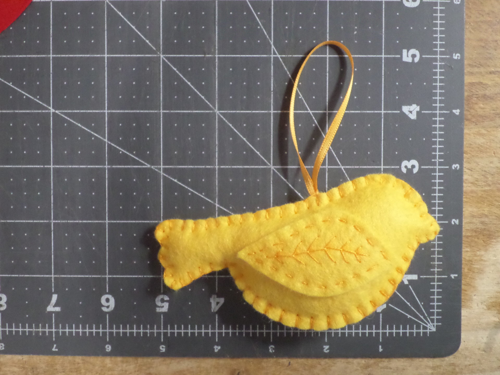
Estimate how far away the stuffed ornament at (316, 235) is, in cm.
27.3
